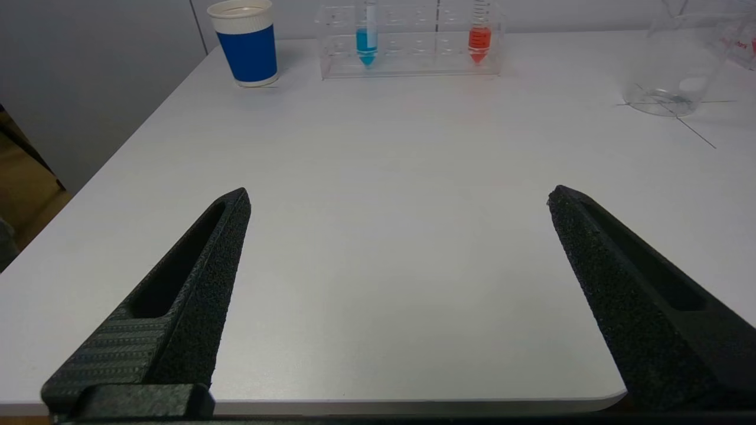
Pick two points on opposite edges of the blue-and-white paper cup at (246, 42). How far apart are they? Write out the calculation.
True size ≈ 6.4 cm
Edges: (221, 45), (274, 40)
Size in the image = √((274 - 221)² + (45 - 40)²) = 53 px
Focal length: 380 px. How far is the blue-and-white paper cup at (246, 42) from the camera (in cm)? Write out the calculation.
Depth = focal length × true size / size in the image = 380 × 6.4 / 53 = 45.9 cm
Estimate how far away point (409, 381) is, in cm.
20.9
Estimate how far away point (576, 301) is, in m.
0.243
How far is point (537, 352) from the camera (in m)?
0.219
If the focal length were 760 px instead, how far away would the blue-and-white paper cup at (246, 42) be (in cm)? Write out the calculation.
Depth = focal length × true size / size in the image = 760 × 6.4 / 53 = 91.8 cm
